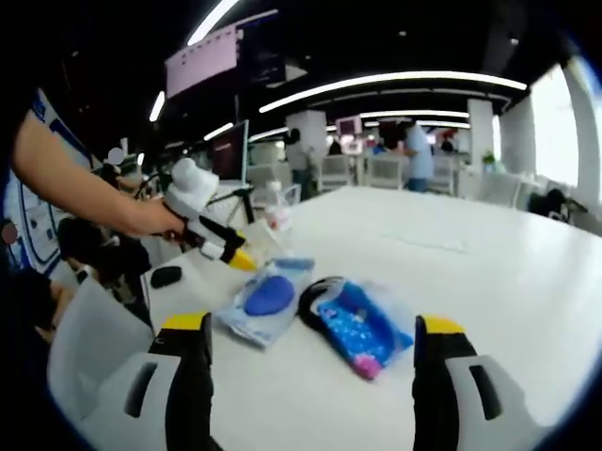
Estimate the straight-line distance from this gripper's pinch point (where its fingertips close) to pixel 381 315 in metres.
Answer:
0.139

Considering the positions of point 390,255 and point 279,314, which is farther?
point 390,255

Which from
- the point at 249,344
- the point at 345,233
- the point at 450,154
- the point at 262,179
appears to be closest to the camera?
the point at 249,344

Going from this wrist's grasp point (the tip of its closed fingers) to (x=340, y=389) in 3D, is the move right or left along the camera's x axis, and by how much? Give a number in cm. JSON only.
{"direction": "right", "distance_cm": 2.5}

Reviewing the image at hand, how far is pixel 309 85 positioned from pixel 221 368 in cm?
499.6

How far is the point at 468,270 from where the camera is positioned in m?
0.327

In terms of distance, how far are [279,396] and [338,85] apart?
4.710m

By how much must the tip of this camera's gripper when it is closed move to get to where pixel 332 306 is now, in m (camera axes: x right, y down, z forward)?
(0.021, 0.054, 0.137)

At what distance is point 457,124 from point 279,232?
6.228 m

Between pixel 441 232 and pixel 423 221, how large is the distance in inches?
4.07

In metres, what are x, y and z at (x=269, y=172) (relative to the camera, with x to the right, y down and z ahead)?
(-0.436, -0.613, 2.074)

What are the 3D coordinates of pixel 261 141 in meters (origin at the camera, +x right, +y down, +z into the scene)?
(-1.437, -2.583, 5.364)

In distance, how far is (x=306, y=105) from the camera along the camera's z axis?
16.689 feet

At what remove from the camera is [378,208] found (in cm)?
77.0

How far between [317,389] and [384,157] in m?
2.636

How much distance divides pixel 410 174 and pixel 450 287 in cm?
236.8

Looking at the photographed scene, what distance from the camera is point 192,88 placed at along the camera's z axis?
0.556 metres

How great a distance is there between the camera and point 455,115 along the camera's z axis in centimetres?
375.7

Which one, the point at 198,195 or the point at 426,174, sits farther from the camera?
the point at 426,174

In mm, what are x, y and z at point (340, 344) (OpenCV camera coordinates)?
(39, 146, 220)

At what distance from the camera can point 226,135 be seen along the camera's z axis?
73.4cm

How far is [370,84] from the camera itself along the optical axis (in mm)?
4005

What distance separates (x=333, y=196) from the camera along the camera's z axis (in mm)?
1014

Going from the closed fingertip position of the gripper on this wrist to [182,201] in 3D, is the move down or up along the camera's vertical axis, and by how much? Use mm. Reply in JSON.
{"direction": "up", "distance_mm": 92}

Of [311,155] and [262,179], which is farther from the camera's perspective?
[311,155]

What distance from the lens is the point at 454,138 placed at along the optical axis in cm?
405.9

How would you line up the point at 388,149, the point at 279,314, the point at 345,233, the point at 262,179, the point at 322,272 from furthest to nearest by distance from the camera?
the point at 388,149 > the point at 262,179 > the point at 345,233 > the point at 322,272 > the point at 279,314
